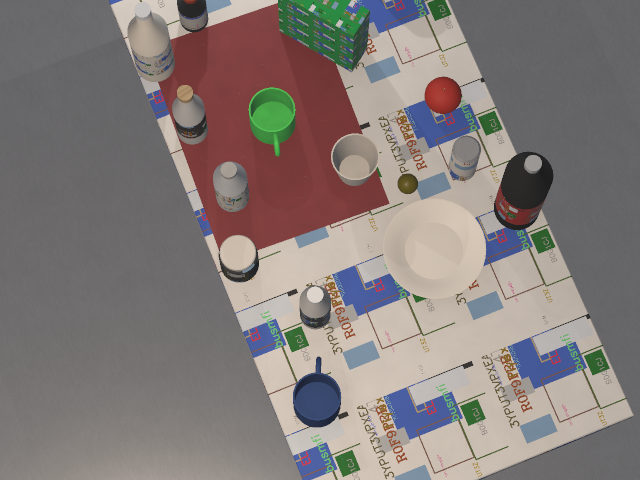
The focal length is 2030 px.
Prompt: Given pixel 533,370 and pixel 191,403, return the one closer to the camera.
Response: pixel 533,370

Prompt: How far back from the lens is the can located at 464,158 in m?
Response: 3.77

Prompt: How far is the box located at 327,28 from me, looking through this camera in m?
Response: 3.79

